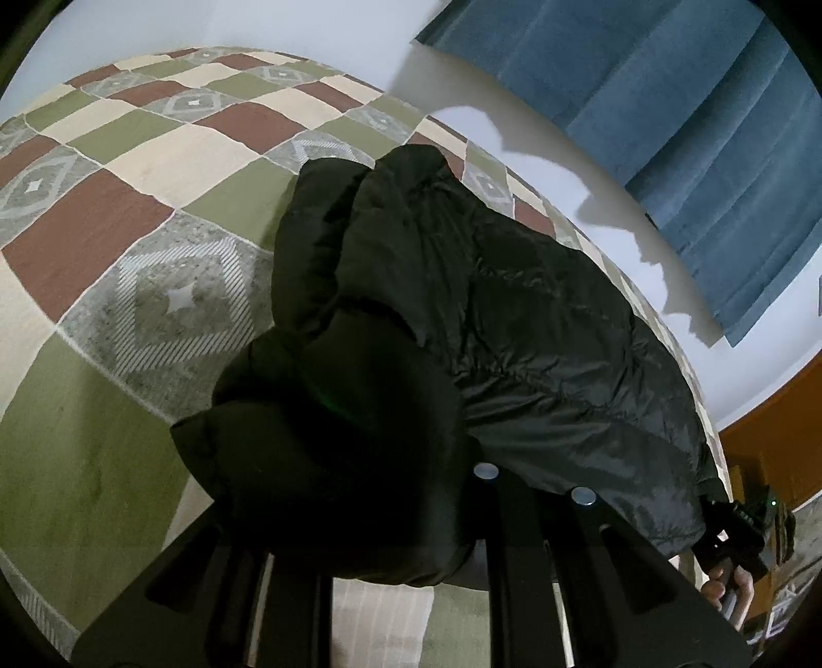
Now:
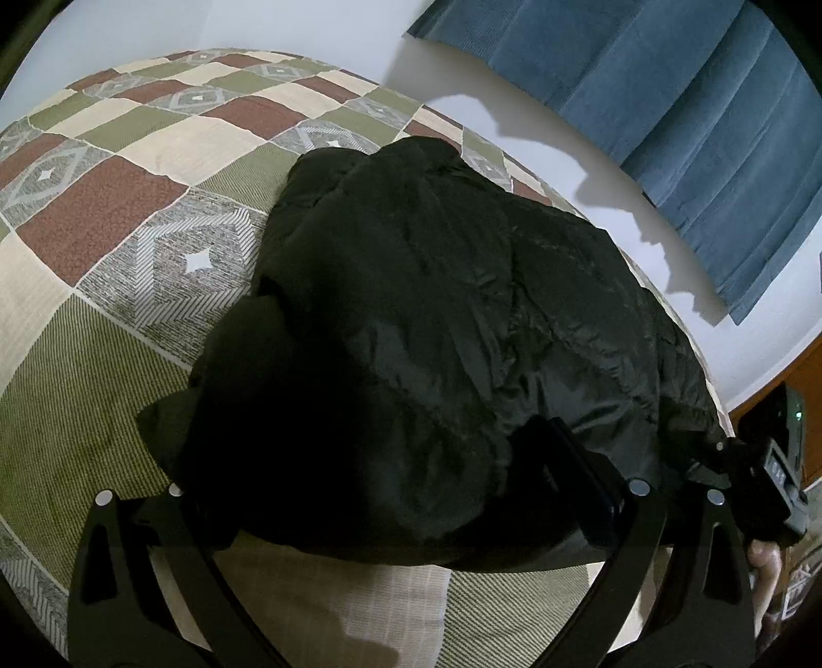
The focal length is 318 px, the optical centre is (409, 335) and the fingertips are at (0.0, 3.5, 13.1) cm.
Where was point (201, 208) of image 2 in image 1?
[186, 236]
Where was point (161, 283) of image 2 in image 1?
[143, 324]
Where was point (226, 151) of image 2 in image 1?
[217, 168]
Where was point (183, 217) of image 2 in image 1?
[167, 246]
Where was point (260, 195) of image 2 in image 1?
[250, 219]
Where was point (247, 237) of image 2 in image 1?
[232, 271]
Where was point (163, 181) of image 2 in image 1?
[149, 201]
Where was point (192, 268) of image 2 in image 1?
[174, 307]
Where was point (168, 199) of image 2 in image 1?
[153, 223]
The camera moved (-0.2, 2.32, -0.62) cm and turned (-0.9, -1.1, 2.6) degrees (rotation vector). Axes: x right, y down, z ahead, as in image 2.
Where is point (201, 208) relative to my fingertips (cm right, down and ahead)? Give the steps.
In image 1: (186, 236)
Lens distortion: too large to triangulate
Depth by eye: about 14.8 cm
Right of the camera: about -12.4 cm
Down from the camera: about -7.5 cm
From the fingertips = (right, down, depth) - fingertips = (-12.4, -7.5, 14.8) - (0.0, 3.5, 13.1) = (-12.4, -11.0, 1.7) cm
Between the fingers? no
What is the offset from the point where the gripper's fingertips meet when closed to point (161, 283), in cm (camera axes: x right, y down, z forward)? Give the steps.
In image 1: (143, 324)
Lens distortion: too large to triangulate
Depth by eye: about 11.4 cm
Right of the camera: about -11.7 cm
Down from the camera: about -2.4 cm
From the fingertips = (right, down, depth) - fingertips = (-11.7, -2.4, 11.4) - (0.0, 3.5, 13.1) = (-11.7, -5.9, -1.7) cm
Between the fingers? no
